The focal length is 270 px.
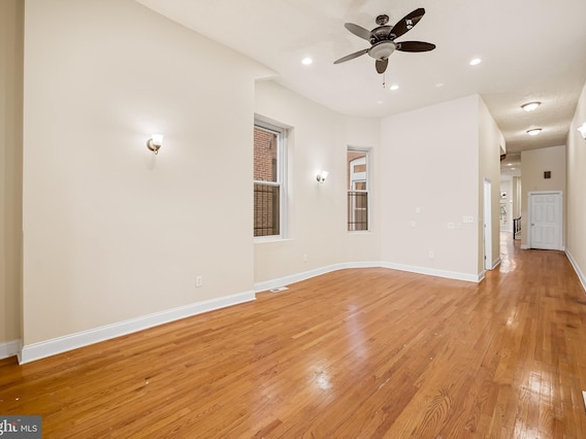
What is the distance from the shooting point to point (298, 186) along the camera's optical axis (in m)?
5.16

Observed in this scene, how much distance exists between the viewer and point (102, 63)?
2779 millimetres

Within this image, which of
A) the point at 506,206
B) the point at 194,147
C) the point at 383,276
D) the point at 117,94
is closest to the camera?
the point at 117,94

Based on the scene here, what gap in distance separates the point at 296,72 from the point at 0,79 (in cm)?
343

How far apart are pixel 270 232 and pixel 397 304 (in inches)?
96.1

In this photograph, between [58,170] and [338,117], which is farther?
[338,117]

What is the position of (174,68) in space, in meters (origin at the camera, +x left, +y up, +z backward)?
(1.41, 1.81, -3.29)

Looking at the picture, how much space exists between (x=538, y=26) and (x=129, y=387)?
554 centimetres

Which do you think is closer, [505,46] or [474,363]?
[474,363]

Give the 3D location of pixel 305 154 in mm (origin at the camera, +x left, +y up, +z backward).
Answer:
(-262, 1291, -5334)

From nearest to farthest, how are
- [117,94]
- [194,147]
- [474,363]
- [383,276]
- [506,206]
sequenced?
[474,363] → [117,94] → [194,147] → [383,276] → [506,206]

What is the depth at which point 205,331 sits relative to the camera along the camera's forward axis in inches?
119

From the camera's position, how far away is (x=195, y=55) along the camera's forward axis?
3467mm

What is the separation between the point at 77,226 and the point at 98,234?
18cm

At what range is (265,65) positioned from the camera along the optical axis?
4153 mm

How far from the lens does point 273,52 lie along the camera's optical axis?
379 cm

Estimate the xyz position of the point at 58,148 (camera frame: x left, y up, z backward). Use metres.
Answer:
(2.16, 0.65, -2.56)

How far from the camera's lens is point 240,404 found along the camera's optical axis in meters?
1.87

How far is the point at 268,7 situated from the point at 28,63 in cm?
231

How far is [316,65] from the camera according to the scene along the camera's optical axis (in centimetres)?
413

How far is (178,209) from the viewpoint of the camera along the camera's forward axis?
3337 millimetres

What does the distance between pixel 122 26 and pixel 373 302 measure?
454 centimetres

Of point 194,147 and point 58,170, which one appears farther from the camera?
point 194,147
